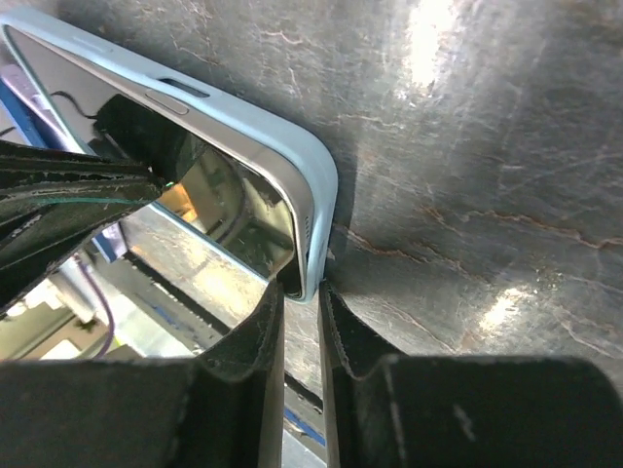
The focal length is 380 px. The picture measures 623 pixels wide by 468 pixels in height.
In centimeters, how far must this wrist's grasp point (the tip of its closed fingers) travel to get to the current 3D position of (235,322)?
12.7

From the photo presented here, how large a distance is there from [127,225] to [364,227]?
0.713ft

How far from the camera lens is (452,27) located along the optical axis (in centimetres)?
6.6

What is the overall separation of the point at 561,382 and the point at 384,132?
67 millimetres

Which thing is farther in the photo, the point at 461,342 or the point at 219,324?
the point at 219,324

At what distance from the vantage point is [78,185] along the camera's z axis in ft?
0.406

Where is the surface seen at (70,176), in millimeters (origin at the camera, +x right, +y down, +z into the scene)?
(-78, -19, 124)

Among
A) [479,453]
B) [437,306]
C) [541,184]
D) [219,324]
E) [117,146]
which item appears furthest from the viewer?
[219,324]

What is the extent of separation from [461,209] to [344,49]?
4.5cm

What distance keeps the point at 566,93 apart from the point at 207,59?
91 millimetres

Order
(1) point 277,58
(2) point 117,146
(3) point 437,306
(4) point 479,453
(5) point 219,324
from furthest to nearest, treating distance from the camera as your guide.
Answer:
(5) point 219,324
(2) point 117,146
(3) point 437,306
(1) point 277,58
(4) point 479,453

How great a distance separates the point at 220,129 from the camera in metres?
0.101

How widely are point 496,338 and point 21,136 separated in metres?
0.263

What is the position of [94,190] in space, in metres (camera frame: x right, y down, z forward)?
(-0.072, -0.015, 0.128)

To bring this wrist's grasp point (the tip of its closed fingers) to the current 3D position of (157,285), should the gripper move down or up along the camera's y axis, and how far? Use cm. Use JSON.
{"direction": "down", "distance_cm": 2.3}

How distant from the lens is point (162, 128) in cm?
11.4

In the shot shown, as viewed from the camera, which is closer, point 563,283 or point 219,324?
point 563,283

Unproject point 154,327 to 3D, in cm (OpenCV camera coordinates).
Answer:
(-18.5, 10.9, 45.1)

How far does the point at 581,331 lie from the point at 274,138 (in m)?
0.088

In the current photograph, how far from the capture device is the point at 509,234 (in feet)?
0.280

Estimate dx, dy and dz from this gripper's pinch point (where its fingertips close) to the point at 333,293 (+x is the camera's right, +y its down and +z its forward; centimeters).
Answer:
(1.0, -0.2, -2.5)

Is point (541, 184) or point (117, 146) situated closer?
point (541, 184)

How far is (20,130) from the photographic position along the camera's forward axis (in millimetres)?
211

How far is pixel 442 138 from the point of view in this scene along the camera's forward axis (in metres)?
0.081

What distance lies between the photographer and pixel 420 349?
0.138 meters

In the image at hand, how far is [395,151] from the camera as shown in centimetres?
9.0

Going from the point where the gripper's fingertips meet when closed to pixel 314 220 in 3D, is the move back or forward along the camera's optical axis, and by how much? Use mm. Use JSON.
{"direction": "back", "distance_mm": 43}
